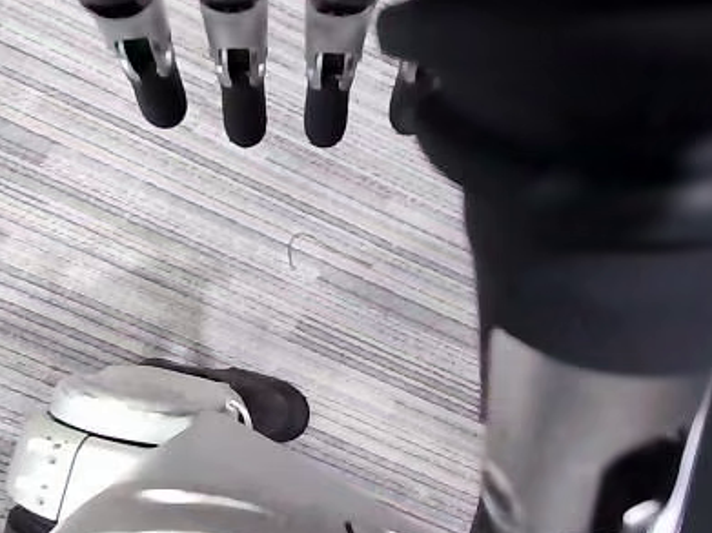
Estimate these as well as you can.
camera range gap the spot at pixel <461, 231> over the spot at pixel <221, 501>: 49 cm
measured depth of the spot at pixel <396, 381>: 59 cm
proximity winner the spot at pixel <93, 97> vs the spot at pixel <678, 235>: the spot at pixel <678, 235>
greater camera distance (the spot at pixel <490, 130>, the spot at pixel <30, 224>): the spot at pixel <30, 224>
the spot at pixel <396, 381> to the spot at pixel <30, 224> straight line: 41 cm
range the spot at pixel <490, 130> to the spot at pixel <93, 97>: 59 cm
